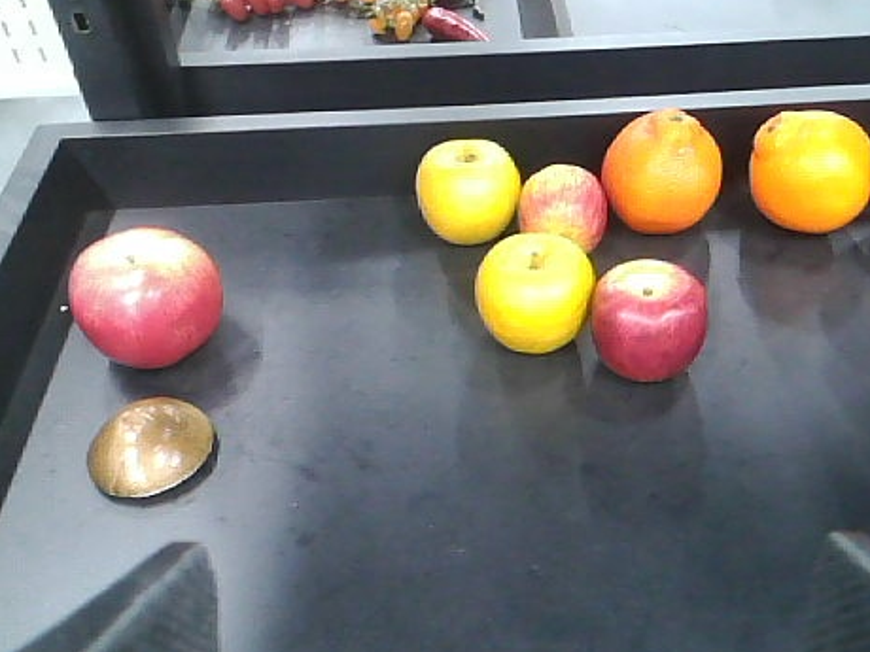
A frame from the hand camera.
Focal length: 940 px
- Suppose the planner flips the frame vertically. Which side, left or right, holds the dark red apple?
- right
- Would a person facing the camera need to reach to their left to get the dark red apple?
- yes
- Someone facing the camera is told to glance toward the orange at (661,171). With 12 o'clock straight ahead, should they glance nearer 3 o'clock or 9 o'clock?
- 9 o'clock
